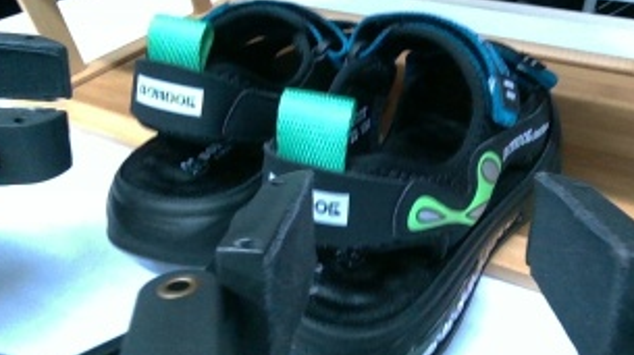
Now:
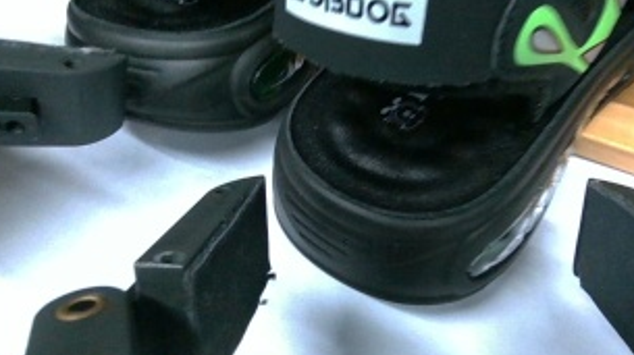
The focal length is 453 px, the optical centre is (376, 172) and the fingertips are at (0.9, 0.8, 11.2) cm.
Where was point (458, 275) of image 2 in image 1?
out of view
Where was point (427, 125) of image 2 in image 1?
[367, 263]
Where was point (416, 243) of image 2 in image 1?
[356, 350]
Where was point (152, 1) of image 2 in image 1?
[175, 172]
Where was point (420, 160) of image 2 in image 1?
[360, 289]
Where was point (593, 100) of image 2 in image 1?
[491, 238]
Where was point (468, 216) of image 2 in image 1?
[393, 328]
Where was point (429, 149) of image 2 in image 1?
[367, 280]
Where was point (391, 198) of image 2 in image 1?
[339, 317]
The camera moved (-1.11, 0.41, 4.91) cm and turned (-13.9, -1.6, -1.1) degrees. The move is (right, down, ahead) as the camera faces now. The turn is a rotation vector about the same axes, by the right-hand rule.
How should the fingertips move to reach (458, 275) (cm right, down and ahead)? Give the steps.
Match in image 1: out of view, so can't triangulate
Estimated depth: about 10.1 cm
Right of the camera = (x - centre x) * depth / focal length = (458 - 376) * 10.1 / 453 = 1.8 cm
Down from the camera = (y - centre y) * depth / focal length = (275 - 172) * 10.1 / 453 = 2.3 cm
Offset = (right, down, depth) - fingertips = (1.8, 2.3, 10.1) - (0.9, 0.8, 11.2) = (0.9, 1.5, -1.1) cm
Would the fingertips close on that exact spot? maybe
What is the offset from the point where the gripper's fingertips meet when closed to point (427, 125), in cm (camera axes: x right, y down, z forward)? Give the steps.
Match in image 1: (367, 263)
Lens distortion: small
With the camera's turn undone = (367, 263) rotated by (13.9, 1.6, 1.1) degrees = (379, 152)
Disparity in x = 379 - 427 = -48 px
Pixels from centre = 379 - 376 = 3 px
Depth = (focal length * move right - pixels from centre * move ahead) / disparity = (453 * (-1.11) - 3 * 4.91) / (-48) = (-502.83 - 14.73) / (-48) = -517.56 / (-48) = 10.8 cm
Right of the camera = (x - centre x) * depth / focal length = (427 - 376) * 10.8 / 453 = 1.2 cm
Down from the camera = (y - centre y) * depth / focal length = (125 - 172) * 10.8 / 453 = -1.1 cm
Offset = (right, down, depth) - fingertips = (1.2, -1.1, 10.8) - (0.9, 0.8, 11.2) = (0.3, -1.9, -0.4) cm
Would the fingertips close on that exact spot? no
